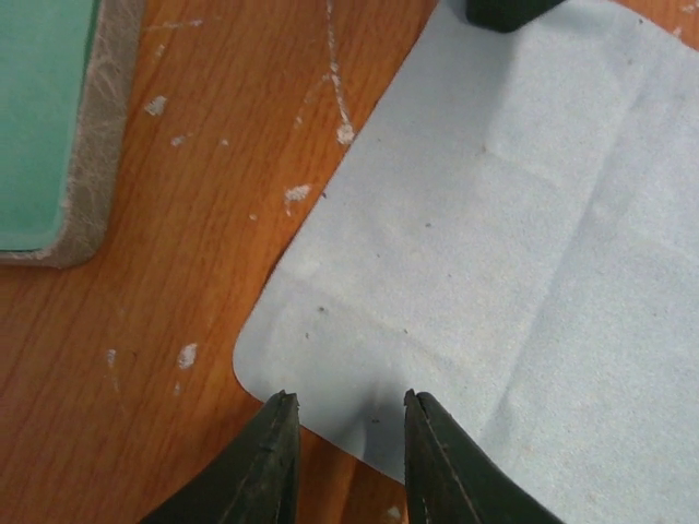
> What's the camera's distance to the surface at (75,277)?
Estimated at 0.105 m.
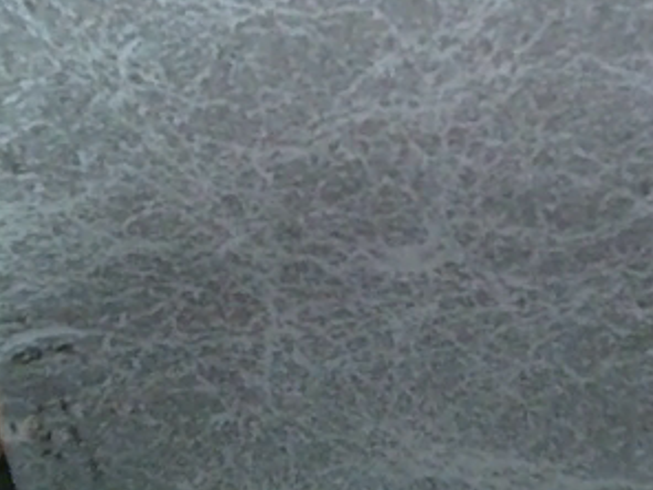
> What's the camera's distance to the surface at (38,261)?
Estimated at 0.071 m.
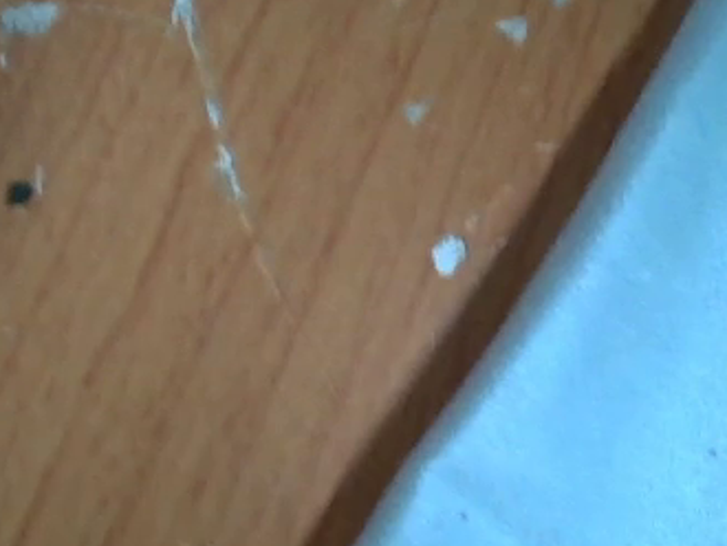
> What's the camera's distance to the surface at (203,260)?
Estimated at 0.101 m.
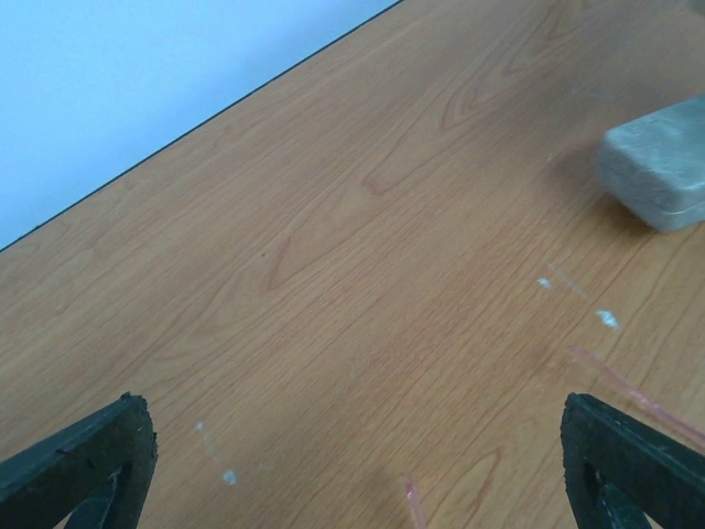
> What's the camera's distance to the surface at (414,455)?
Estimated at 0.210 m.
